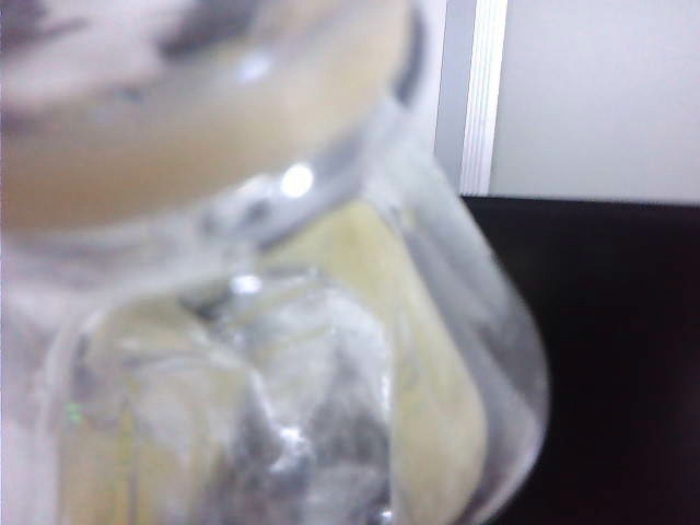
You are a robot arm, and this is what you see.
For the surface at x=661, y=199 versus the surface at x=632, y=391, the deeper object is the surface at x=661, y=199.
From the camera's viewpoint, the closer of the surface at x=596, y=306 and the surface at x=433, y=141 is the surface at x=596, y=306.
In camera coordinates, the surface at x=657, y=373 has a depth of 19.4 cm.
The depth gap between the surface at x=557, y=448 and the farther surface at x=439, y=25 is 10.6 cm.
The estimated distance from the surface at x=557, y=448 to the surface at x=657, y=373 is 5.1 cm.
